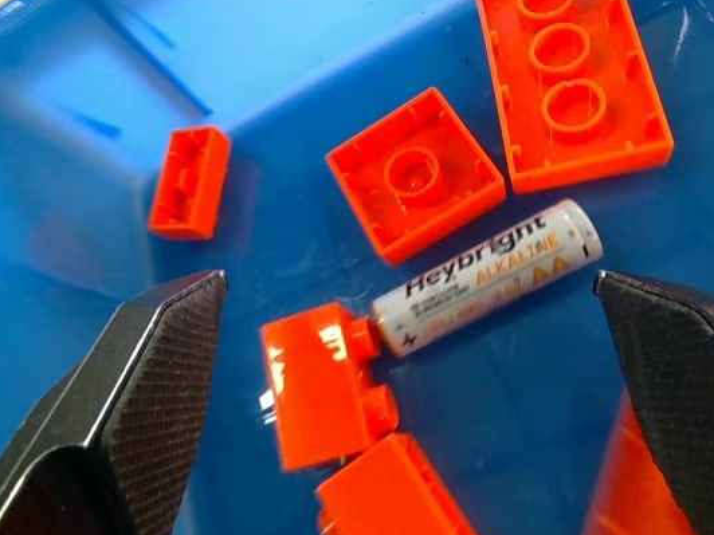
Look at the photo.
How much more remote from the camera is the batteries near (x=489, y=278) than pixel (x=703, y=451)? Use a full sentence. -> The camera's distance to the batteries near (x=489, y=278) is greater than its distance to pixel (x=703, y=451) by 52 mm.
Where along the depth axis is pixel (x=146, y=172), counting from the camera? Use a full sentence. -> Pixel (x=146, y=172) lies at roughly 187 mm from the camera.
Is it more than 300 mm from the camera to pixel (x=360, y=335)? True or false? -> false
